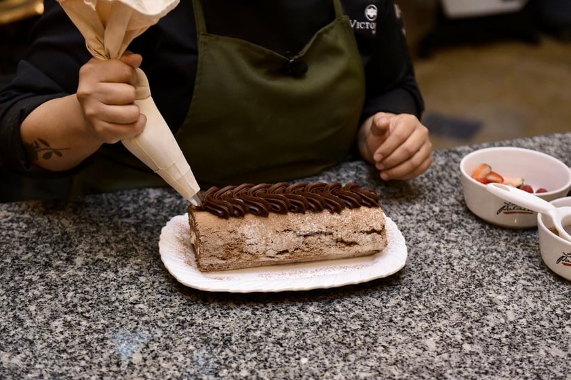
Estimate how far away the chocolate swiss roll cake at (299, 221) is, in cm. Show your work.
Edges: (190, 231), (384, 213)
Real span ~ 28.5 cm
Apparent span = sqrt((384 - 190)**2 + (231 - 213)**2) = 195 px
Focal length ~ 610 px
Depth = focal length * real span / apparent span = 610 * 28.5 / 195 = 89.2 cm
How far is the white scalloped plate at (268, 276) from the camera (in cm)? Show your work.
Edges: (158, 251), (407, 254)
Real span ~ 36.0 cm
Apparent span = sqrt((407 - 158)**2 + (254 - 251)**2) = 249 px
Depth = focal length * real span / apparent span = 610 * 36.0 / 249 = 88.2 cm
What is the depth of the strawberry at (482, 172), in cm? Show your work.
Edges: (488, 164), (475, 179)
Real span ~ 3.4 cm
Apparent span = sqrt((488 - 475)**2 + (179 - 164)**2) = 20 px
Depth = focal length * real span / apparent span = 610 * 3.4 / 20 = 103.7 cm
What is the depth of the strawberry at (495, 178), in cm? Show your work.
Edges: (486, 177), (503, 178)
Real span ~ 3.1 cm
Apparent span = sqrt((503 - 486)**2 + (178 - 177)**2) = 17 px
Depth = focal length * real span / apparent span = 610 * 3.1 / 17 = 111.2 cm
